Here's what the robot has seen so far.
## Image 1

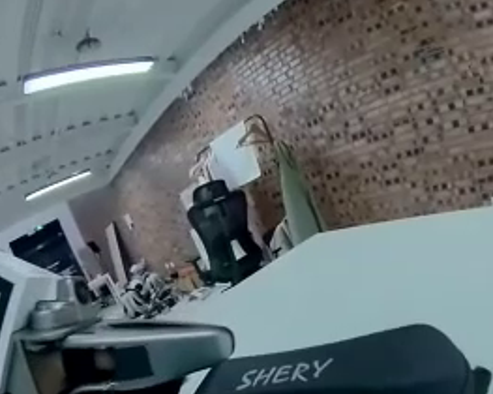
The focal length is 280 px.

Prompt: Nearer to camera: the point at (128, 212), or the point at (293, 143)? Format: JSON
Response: {"estimate": "point at (293, 143)"}

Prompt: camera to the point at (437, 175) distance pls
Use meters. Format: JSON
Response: {"estimate_m": 1.75}

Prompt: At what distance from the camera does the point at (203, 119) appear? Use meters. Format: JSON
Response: {"estimate_m": 3.55}

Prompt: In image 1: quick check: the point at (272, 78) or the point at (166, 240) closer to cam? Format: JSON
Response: {"estimate": "point at (272, 78)"}

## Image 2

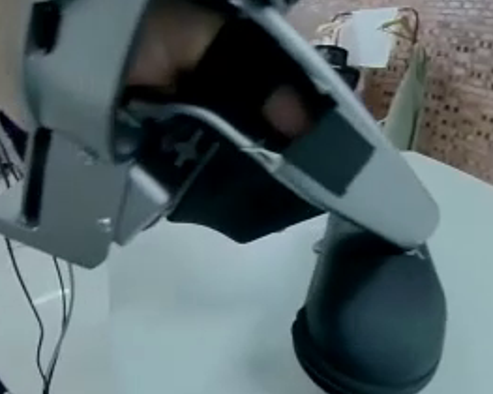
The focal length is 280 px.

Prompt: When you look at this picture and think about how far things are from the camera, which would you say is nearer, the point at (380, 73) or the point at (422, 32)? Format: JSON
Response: {"estimate": "point at (422, 32)"}

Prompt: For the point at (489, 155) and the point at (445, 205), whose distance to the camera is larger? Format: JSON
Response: {"estimate": "point at (489, 155)"}

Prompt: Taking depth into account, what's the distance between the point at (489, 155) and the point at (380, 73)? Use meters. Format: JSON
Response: {"estimate_m": 1.35}

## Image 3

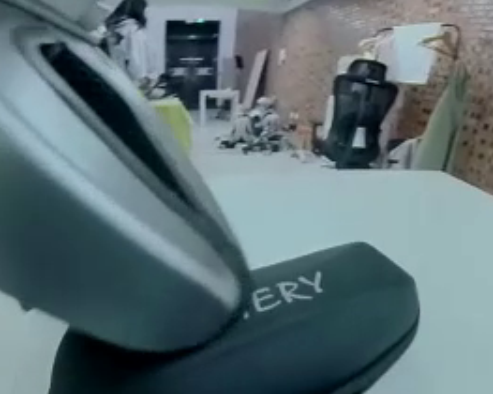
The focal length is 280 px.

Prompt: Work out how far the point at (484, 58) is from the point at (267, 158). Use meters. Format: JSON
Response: {"estimate_m": 2.72}

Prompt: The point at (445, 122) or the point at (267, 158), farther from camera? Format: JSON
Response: {"estimate": "point at (267, 158)"}

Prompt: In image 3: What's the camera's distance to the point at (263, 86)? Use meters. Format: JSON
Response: {"estimate_m": 7.15}

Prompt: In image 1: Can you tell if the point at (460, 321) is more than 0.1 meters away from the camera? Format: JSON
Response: {"estimate": true}

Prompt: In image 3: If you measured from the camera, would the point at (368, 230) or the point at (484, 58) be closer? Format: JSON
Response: {"estimate": "point at (368, 230)"}

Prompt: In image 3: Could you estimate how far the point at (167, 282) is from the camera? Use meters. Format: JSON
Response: {"estimate_m": 0.11}

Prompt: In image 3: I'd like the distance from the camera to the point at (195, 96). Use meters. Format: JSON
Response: {"estimate_m": 9.25}

